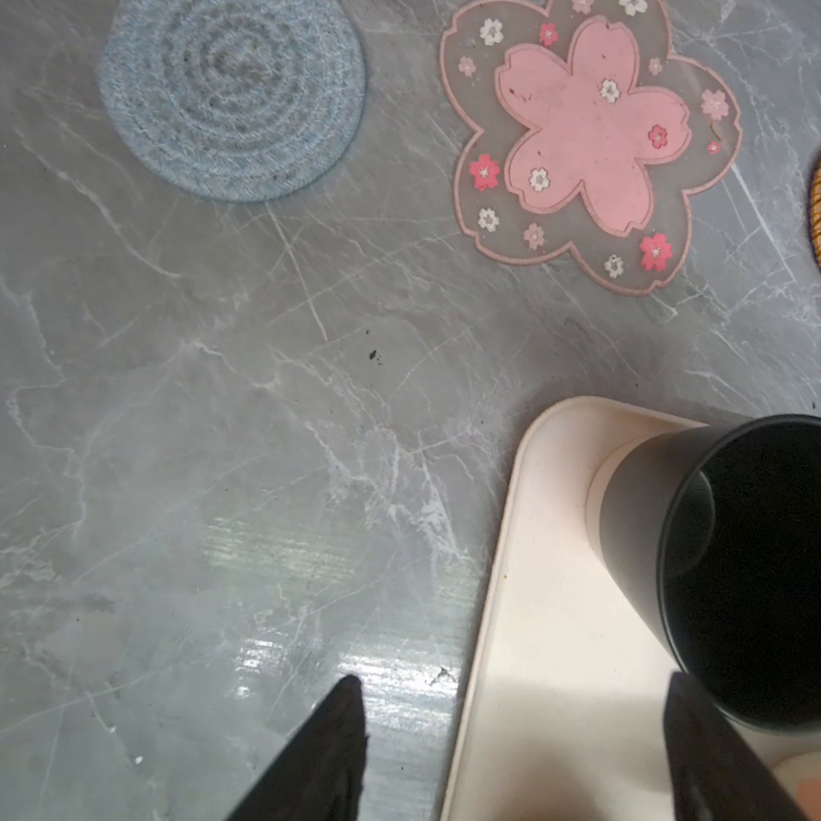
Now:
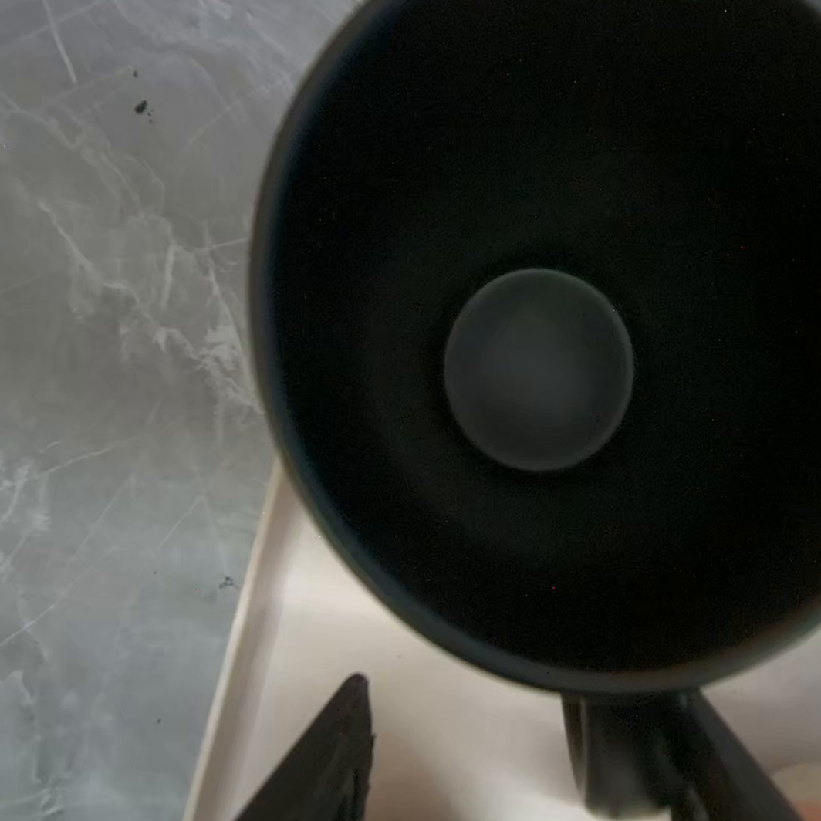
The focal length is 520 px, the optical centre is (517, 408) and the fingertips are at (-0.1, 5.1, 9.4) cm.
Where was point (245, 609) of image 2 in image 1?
[472, 687]
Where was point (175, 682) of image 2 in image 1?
[412, 742]
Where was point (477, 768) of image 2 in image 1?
[607, 778]
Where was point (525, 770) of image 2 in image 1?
[637, 776]
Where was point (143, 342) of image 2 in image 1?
[381, 516]
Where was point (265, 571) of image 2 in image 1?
[476, 664]
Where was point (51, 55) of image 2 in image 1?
[309, 321]
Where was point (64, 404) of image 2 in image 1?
[329, 561]
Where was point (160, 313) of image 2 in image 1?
[391, 495]
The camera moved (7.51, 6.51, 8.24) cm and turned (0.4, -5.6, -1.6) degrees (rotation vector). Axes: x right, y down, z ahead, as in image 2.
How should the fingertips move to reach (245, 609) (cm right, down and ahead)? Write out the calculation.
Match in image 1: (472, 687)
Lens distortion: small
With the camera's turn undone = (472, 687) rotated by (-0.4, 5.6, 1.6) degrees = (515, 690)
Disparity in x = 515 - 245 = 270 px
Pixels from centre = 515 - 517 = -2 px
Depth = (focal length * move right - pixels from centre * move ahead) / disparity = (520 * 7.51 - (-2) * 8.24) / 270 = (3905.2 - (-16.48)) / 270 = 3921.68 / 270 = 14.5 cm
Right of the camera: about -7.5 cm
Down from the camera: about 5.3 cm
Offset = (right, down, depth) - fingertips = (-7.5, 5.3, 14.5) - (-0.1, 5.1, 9.4) = (-7.4, 0.2, 5.1) cm
Is that point where the fingertips would close? no
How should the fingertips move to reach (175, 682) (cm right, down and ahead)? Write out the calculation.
Match in image 1: (412, 742)
Lens distortion: small
With the camera's turn undone = (412, 742) rotated by (-0.4, 5.6, 1.6) degrees = (455, 740)
Disparity in x = 455 - 175 = 280 px
Pixels from centre = 455 - 517 = -62 px
Depth = (focal length * move right - pixels from centre * move ahead) / disparity = (520 * 7.51 - (-62) * 8.24) / 280 = (3905.2 - (-510.88)) / 280 = 4416.08 / 280 = 15.8 cm
Right of the camera: about -10.4 cm
Down from the camera: about 7.8 cm
Offset = (right, down, depth) - fingertips = (-10.4, 7.8, 15.8) - (-0.1, 5.1, 9.4) = (-10.3, 2.7, 6.4) cm
Is that point where the fingertips would close? no
